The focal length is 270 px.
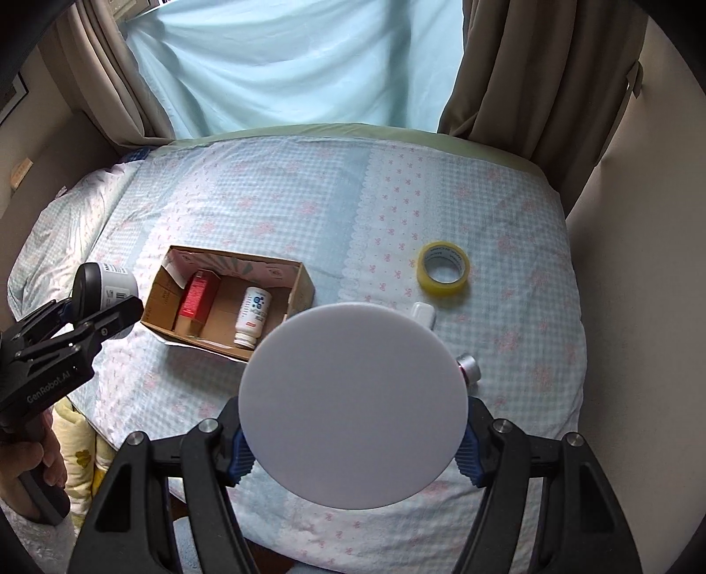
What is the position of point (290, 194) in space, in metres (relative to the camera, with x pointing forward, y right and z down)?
(0.598, -0.150, -0.257)

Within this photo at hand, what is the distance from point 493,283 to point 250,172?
66.5cm

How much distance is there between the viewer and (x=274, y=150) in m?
0.667

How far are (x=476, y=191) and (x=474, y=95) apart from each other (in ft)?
0.971

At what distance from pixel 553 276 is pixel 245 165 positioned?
0.835 metres

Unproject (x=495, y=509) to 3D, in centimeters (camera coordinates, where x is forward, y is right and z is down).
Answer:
(4.3, 3.4, 4.9)

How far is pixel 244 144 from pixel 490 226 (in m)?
0.747

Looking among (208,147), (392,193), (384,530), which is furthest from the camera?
(208,147)

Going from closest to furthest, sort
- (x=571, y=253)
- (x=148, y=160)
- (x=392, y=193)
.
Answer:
(x=392, y=193)
(x=571, y=253)
(x=148, y=160)

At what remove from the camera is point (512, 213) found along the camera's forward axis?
20.68 inches

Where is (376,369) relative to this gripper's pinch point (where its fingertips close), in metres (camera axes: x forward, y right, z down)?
(-0.057, 0.005, -0.018)

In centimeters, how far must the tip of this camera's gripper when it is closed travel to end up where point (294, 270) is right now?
33.6

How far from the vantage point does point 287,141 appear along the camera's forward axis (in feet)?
2.214

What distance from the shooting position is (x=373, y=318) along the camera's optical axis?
0.243 feet

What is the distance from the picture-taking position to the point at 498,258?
48.9cm

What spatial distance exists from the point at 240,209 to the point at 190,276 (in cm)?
20.7

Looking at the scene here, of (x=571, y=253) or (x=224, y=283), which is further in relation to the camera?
(x=571, y=253)

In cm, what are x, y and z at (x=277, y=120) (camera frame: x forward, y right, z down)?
(91.4, -31.6, -76.2)

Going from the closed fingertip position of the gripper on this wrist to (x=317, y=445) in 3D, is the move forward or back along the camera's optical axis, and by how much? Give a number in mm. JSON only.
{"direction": "back", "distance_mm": 59}

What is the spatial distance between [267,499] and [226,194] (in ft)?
2.330

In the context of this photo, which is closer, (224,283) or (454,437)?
(454,437)

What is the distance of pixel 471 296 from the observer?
0.469 meters

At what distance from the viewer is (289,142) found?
67.2 centimetres

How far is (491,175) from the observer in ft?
1.850

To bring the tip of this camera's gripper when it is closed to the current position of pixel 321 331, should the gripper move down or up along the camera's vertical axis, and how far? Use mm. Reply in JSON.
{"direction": "up", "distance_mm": 28}

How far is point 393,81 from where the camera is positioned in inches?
26.94

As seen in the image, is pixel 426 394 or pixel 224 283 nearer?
pixel 426 394
